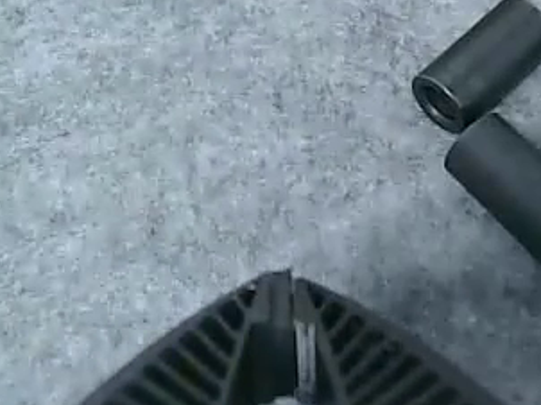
Tell me the distance between the camera and the spot at (x=11, y=267). I need it in cm. Use a full sentence. -> The picture puts the spot at (x=11, y=267) at a depth of 20.3 centimeters.
Depth comparison between the spot at (x=498, y=81) and the spot at (x=409, y=355): which is farther? Use a full sentence. -> Comparing how far the spot at (x=498, y=81) and the spot at (x=409, y=355) are from the camera, the farther is the spot at (x=498, y=81).
Q: distance between the spot at (x=409, y=355) and the spot at (x=11, y=267)? I need it in cm. Reply in plain English. -> Straight-line distance, the spot at (x=409, y=355) to the spot at (x=11, y=267): 12.7 centimeters.
What's the camera depth reading for the spot at (x=201, y=287)? I need it in cm. Use a full sentence. -> The distance from the camera to the spot at (x=201, y=287) is 19.2 centimeters.
Is the gap between the camera and the spot at (x=393, y=171) smaller than 10 centimeters? -> no
Would the spot at (x=223, y=47) be more than 10 centimeters from the camera in this shot? -> yes
How long would a straight line from the spot at (x=38, y=314) to the spot at (x=498, y=81) be? I need it in cm. Use a full sentence. -> The distance separating the spot at (x=38, y=314) and the spot at (x=498, y=81) is roughly 12.2 centimeters.
From this vantage point, how far off is the spot at (x=38, y=314)? I need it in cm. Use a full sentence. -> Along the camera's viewing axis, the spot at (x=38, y=314) is 19.7 centimeters out.
